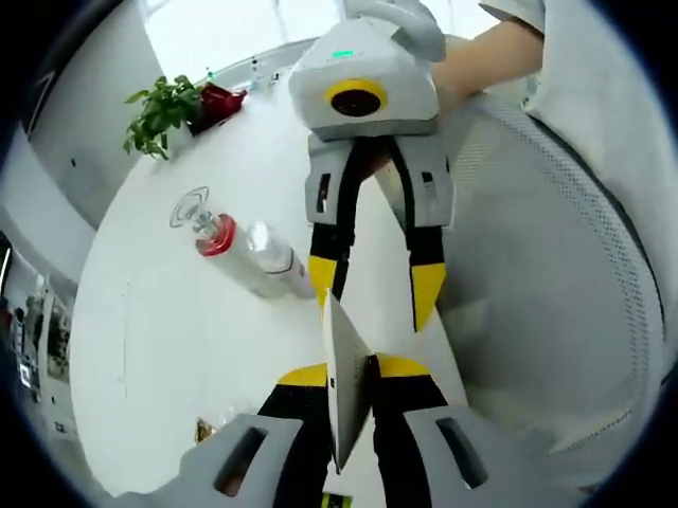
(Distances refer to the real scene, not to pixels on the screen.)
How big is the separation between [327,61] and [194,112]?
88.9 centimetres

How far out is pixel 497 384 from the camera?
187 millimetres

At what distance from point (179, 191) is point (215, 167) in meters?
0.127

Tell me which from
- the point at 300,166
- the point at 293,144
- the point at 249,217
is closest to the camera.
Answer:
the point at 249,217

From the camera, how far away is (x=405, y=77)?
7.1 centimetres

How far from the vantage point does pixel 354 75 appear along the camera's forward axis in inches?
2.83

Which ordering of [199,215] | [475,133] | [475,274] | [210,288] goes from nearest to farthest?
[199,215] → [475,133] → [475,274] → [210,288]

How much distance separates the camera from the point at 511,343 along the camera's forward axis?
7.75 inches

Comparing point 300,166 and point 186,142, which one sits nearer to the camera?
point 300,166

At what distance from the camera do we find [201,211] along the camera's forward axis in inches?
6.07

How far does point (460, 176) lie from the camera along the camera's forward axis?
224mm

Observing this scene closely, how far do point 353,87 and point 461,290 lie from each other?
251 millimetres

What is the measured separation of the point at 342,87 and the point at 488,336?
27.8cm

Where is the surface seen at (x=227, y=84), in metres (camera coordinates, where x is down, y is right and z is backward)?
(-1.598, -1.097, -1.443)

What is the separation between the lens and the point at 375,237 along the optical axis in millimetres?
307

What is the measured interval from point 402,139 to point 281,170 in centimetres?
35.6

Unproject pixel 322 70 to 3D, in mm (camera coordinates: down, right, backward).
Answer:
(-78, -9, -71)

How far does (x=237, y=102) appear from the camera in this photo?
2.308 ft

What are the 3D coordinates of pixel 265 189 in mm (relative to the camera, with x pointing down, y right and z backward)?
(-123, -150, -399)

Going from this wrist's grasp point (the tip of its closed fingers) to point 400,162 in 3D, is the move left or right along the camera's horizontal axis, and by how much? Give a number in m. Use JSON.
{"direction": "right", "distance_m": 0.038}

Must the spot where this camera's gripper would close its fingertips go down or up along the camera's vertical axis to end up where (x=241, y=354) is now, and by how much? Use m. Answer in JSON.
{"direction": "down", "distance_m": 0.077}

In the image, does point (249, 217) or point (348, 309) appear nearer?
point (348, 309)

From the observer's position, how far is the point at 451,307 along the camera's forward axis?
249 millimetres

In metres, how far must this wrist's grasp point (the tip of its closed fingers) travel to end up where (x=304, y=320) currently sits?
0.147

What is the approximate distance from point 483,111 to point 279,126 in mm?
550

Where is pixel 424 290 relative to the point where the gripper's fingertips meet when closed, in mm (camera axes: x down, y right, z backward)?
(-29, 51, -3)

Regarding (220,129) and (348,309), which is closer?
(348,309)
